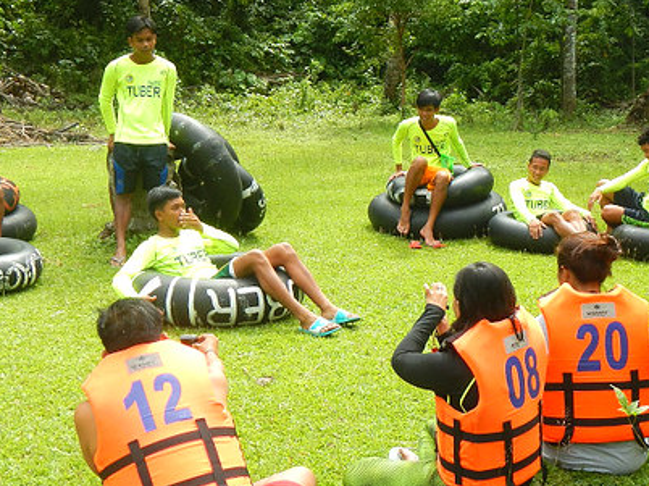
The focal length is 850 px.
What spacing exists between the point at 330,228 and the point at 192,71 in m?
14.0

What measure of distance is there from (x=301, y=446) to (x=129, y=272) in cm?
205

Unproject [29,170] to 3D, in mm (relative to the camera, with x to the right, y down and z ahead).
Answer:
(-4414, -1083, 12979)

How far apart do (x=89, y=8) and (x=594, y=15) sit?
520 inches

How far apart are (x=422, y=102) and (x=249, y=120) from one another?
10.6 metres

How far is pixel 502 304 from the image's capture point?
3393 mm

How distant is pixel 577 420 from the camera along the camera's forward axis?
12.6 feet

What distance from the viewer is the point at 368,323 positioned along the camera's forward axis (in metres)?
6.21

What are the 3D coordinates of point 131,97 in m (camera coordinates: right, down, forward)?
(-1.71, -1.28, 7.66)

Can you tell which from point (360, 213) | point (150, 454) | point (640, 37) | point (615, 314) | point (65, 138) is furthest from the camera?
point (640, 37)

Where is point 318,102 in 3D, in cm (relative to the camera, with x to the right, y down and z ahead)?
(-12, -333, 2039)

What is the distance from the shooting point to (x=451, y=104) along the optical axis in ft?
65.4

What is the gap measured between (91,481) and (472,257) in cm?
471

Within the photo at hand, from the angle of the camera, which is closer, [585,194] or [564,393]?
[564,393]

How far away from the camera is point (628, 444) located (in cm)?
389

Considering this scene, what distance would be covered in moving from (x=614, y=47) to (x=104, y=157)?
44.1ft

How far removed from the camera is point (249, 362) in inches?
219

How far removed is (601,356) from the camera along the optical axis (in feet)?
12.2

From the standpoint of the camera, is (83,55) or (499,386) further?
(83,55)

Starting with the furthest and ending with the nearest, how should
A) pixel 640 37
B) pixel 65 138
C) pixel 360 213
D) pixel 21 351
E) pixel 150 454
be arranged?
pixel 640 37 → pixel 65 138 → pixel 360 213 → pixel 21 351 → pixel 150 454

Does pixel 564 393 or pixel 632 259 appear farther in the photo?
pixel 632 259

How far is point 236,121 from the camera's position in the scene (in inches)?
733

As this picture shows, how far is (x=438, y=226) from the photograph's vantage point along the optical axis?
8.58 metres
